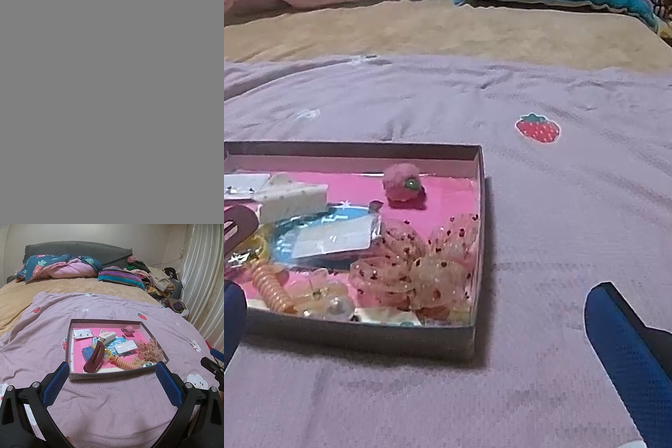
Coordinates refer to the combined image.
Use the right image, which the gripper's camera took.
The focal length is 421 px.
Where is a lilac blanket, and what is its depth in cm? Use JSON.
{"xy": [659, 214], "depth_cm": 36.0}
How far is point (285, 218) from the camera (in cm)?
37.7
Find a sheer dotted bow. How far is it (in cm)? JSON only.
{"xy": [419, 262], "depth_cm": 29.8}
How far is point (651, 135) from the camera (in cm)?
48.4
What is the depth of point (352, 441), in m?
0.21
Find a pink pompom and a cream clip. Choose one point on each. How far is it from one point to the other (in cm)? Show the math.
Pink pompom: at (404, 185), depth ≈ 39.9 cm
Cream clip: at (291, 197), depth ≈ 37.6 cm
Gap in the image plane ≈ 10.4 cm
Depth gap = 39.9 - 37.6 = 2.3 cm
Total distance = √(gap in the image plane² + depth gap²) = √(10.4² + 2.3²) = 10.7 cm
